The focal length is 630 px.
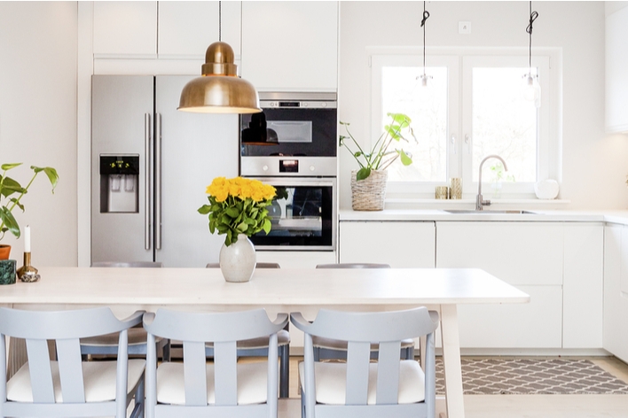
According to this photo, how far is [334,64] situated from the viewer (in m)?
4.10

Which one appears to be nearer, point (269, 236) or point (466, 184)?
point (269, 236)

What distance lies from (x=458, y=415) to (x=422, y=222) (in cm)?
191

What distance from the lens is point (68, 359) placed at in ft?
6.64

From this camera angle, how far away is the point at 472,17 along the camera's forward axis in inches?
186

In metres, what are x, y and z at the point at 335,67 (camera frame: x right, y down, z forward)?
(0.14, -0.91, 4.10)

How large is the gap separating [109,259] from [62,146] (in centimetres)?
77

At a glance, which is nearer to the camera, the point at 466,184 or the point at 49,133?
the point at 49,133

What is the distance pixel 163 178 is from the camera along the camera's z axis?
13.3ft

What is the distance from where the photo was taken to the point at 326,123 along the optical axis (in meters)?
4.12

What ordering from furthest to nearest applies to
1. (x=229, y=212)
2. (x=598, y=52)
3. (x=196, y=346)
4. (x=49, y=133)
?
(x=598, y=52)
(x=49, y=133)
(x=229, y=212)
(x=196, y=346)

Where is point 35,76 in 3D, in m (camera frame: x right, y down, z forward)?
(-1.52, -0.73, 3.47)

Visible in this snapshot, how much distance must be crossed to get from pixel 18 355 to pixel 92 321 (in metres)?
0.99

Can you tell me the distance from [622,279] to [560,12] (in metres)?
2.08

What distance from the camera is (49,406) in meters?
2.07

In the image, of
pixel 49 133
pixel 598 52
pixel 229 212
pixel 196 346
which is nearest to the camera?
pixel 196 346

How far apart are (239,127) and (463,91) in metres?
1.81

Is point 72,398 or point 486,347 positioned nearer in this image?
point 72,398

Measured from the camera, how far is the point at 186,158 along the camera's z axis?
4.06 metres

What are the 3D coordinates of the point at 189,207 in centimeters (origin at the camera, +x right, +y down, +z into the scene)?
(-80, -1, 406)

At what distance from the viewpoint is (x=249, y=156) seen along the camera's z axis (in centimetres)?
408

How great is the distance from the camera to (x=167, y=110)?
13.3ft

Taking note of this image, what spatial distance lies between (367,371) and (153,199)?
243 centimetres
